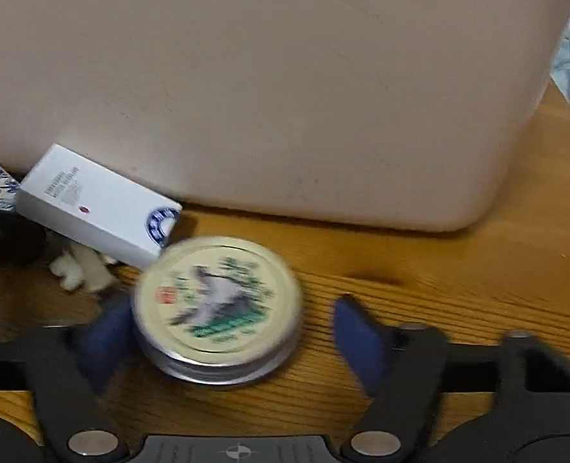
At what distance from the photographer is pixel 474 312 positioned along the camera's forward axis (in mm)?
179

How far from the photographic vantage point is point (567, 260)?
20.2 cm

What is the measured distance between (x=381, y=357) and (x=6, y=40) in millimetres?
161

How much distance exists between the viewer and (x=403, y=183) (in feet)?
0.578

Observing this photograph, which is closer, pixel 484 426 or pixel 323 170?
pixel 484 426

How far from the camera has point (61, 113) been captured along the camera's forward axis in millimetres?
168

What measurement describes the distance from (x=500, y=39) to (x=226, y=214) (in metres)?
0.130

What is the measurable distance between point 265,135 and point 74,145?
8.1 cm

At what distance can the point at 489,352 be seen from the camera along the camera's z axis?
0.088 m

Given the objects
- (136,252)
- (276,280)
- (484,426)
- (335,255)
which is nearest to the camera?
(484,426)

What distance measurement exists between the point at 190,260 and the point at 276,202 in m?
0.058

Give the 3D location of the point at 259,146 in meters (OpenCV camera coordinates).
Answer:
(-0.009, -0.030, 0.169)

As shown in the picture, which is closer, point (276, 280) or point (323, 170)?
point (276, 280)

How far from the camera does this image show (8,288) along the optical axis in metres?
0.164

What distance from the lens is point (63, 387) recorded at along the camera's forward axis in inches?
2.75

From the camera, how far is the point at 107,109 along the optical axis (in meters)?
0.164

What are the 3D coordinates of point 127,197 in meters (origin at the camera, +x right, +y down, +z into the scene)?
(-0.060, -0.013, 0.177)

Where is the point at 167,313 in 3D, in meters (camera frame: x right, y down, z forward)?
(-0.032, 0.023, 0.129)

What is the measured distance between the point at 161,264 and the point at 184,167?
54mm

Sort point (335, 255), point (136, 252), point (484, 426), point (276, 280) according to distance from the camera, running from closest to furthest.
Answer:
1. point (484, 426)
2. point (276, 280)
3. point (136, 252)
4. point (335, 255)

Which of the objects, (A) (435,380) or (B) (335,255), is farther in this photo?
(B) (335,255)

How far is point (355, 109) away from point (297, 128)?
0.071ft

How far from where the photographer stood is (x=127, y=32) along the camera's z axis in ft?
0.449
